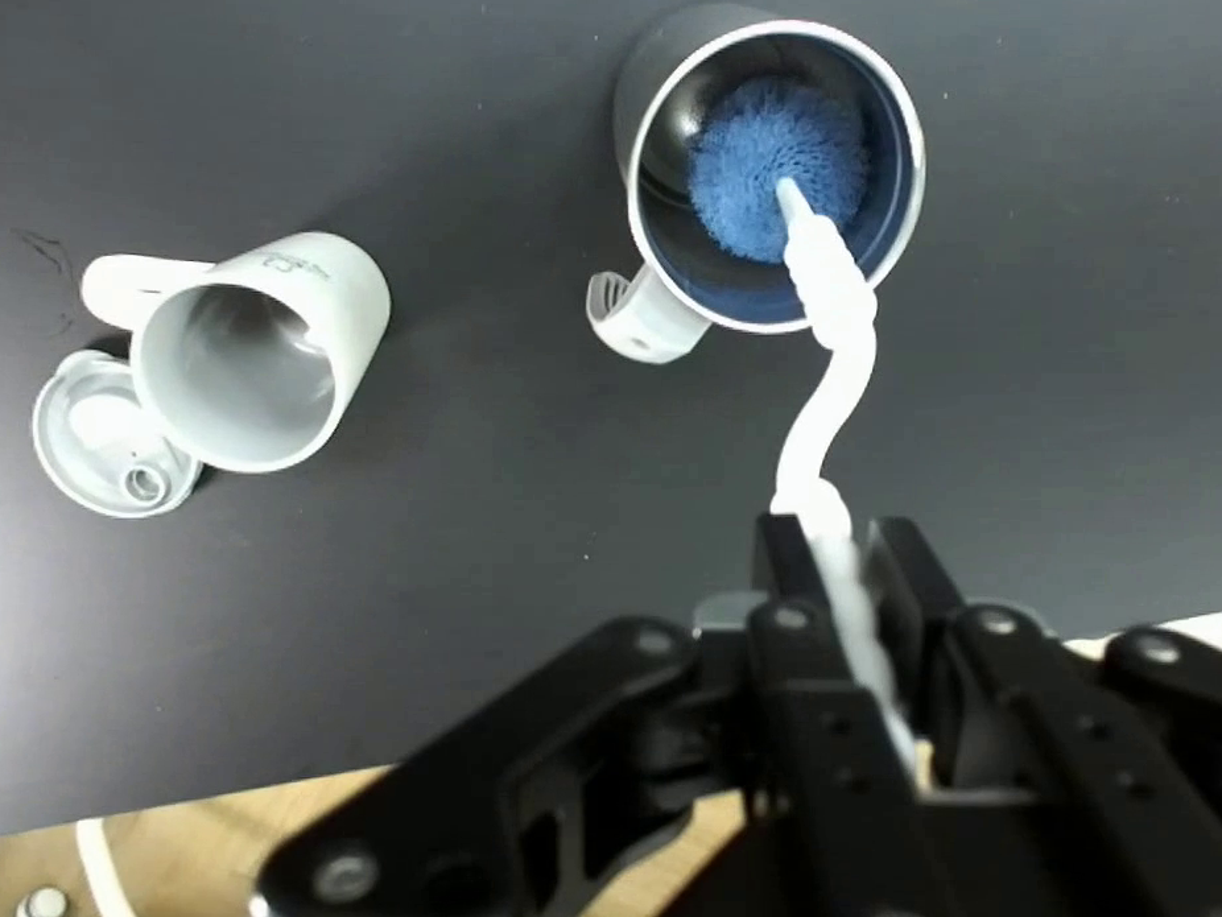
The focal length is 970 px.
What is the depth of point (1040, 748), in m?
0.096
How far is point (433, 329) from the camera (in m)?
0.521
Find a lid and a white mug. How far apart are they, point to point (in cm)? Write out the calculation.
Lid: at (112, 463), depth ≈ 53.0 cm
White mug: at (259, 325), depth ≈ 49.5 cm
Difference across the image ≈ 11.8 cm
Depth difference = 53.0 − 49.5 = 3.5 cm
Straight-line distance = √(difference across the image² + depth difference²) = √(11.8² + 3.5²) = 12.3 cm
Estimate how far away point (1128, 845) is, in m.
0.080
